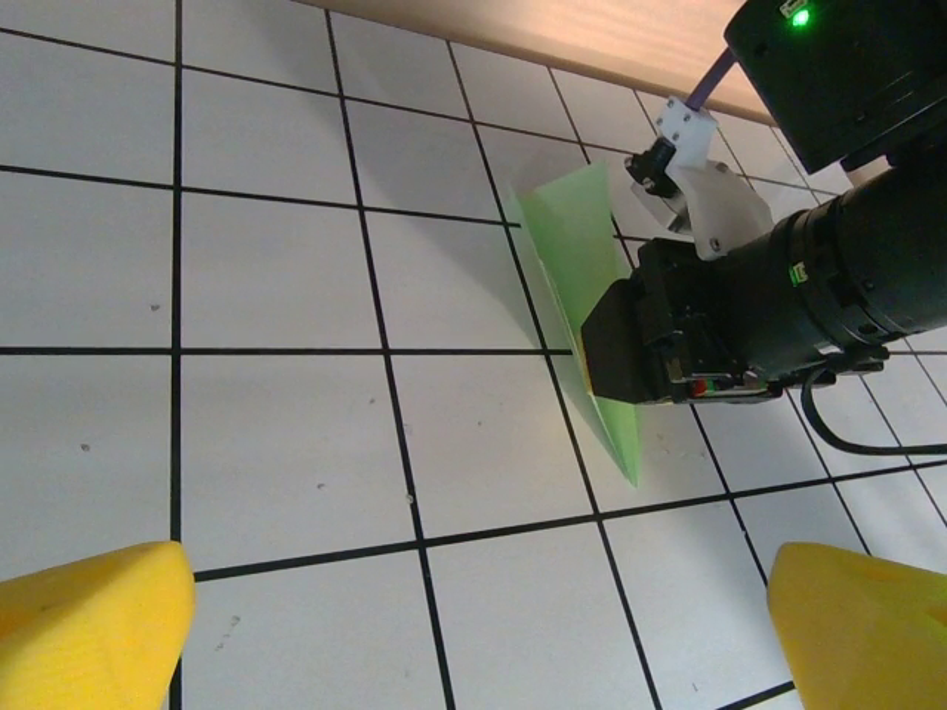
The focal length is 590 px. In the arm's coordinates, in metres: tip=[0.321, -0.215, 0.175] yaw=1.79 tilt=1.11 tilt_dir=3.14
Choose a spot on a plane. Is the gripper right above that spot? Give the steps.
Plane: pixel (580, 252)
Spot straight below the gripper: (297, 674)
Error right in the picture ≈ 0.132 m
Error up in the picture ≈ 0.244 m
Picture right, in the arm's axes = (cos(yaw), sin(yaw)) = (cos(1.79), sin(1.79)) = (-0.217, 0.976)
Picture up, in the arm's axes = (-sin(yaw), cos(yaw)) = (-0.976, -0.217)
Move = error right × picture right + error up × picture up = 0.132 × (-0.217, 0.976) + 0.244 × (-0.976, -0.217) = (-0.267, 0.076) m
Target = tip + move = (0.321, -0.215) + (-0.267, 0.076) = (0.054, -0.139) m
Distance to move = √((-0.267)² + 0.076²) = 0.278 m
Lined up (within 0.02 m)? 0.278 ≥ 0.02, so no
